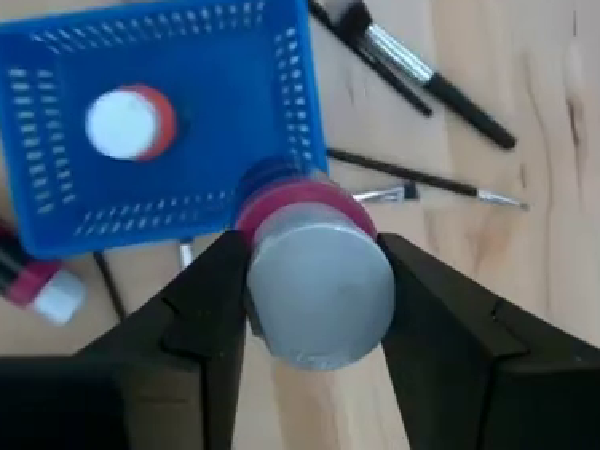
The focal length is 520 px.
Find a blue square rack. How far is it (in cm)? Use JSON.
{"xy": [211, 45], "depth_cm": 30.1}
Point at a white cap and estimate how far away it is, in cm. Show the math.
Pixel: (59, 299)
Opposite edges: (43, 285), (77, 308)
Apparent span = √((77 - 43)² + (308 - 285)²) = 41 px
True span ≈ 2.3 cm
Distance from the camera = focal length × true span / apparent span = 520 × 2.3 / 41 = 29.2 cm
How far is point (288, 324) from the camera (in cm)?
8.8
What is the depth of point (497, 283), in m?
0.330
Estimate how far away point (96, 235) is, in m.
0.264
